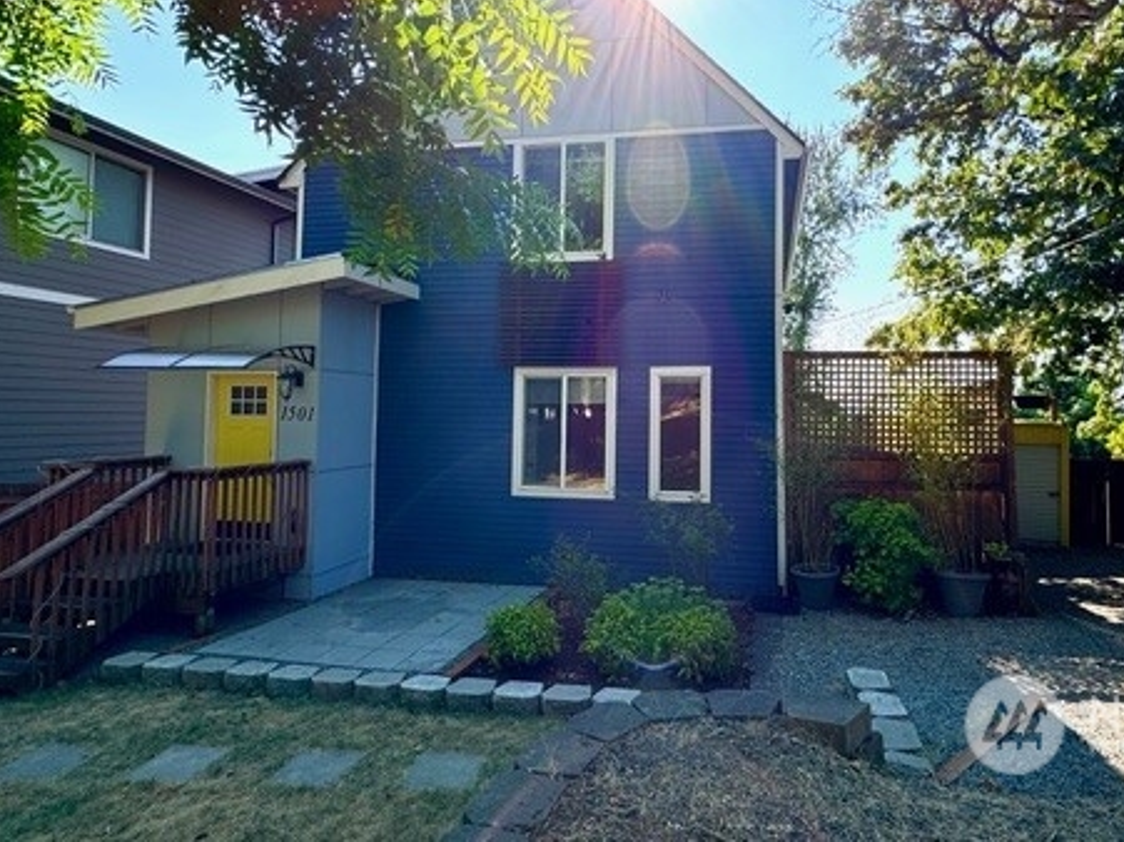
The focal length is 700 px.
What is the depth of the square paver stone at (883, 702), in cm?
477.3
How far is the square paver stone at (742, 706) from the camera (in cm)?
377.7
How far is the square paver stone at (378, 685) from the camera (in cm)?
490.2
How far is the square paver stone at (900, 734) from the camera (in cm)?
425.4
